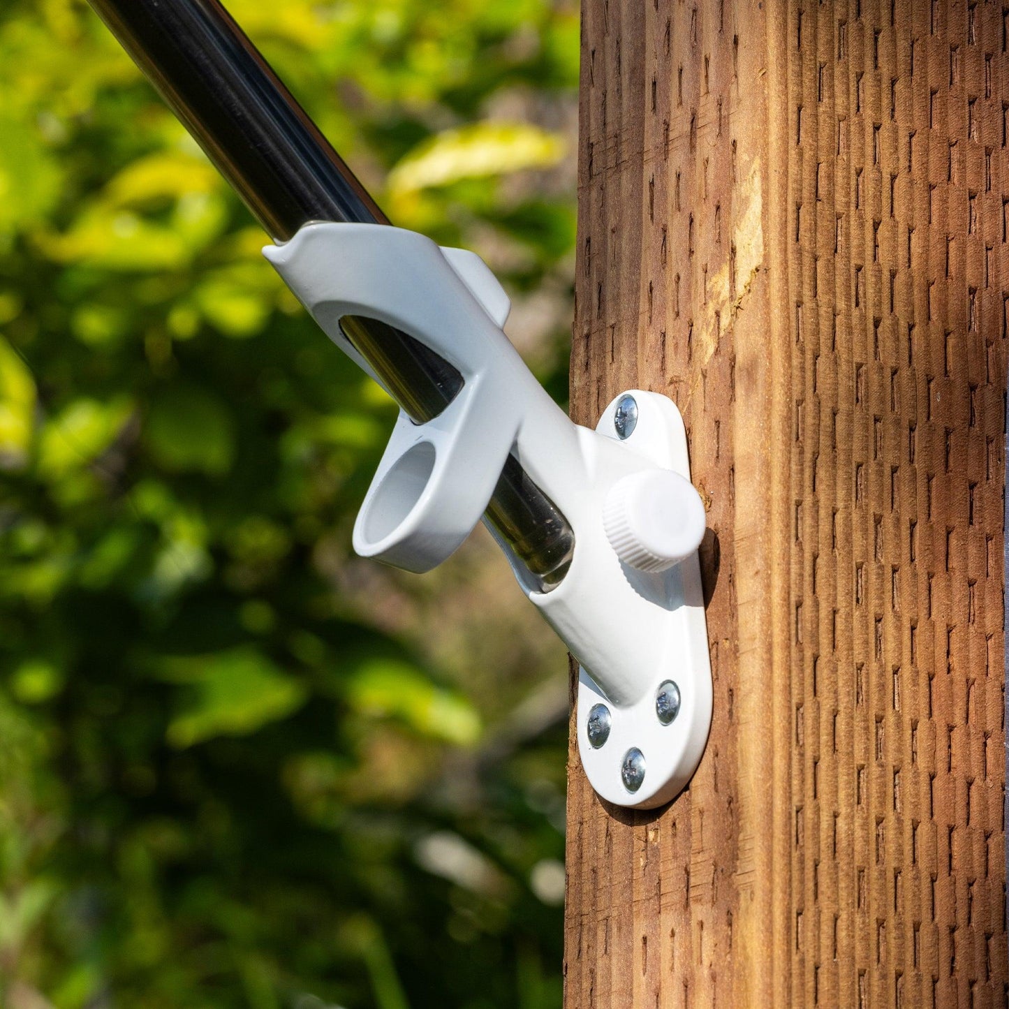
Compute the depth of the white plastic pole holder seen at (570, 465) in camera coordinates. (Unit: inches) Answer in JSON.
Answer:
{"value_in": 18.4}
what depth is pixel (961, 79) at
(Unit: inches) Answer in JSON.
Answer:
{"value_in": 19.5}
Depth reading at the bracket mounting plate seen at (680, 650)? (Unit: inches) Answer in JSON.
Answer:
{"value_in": 18.2}
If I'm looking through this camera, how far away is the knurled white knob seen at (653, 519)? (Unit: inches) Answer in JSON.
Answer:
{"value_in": 17.9}
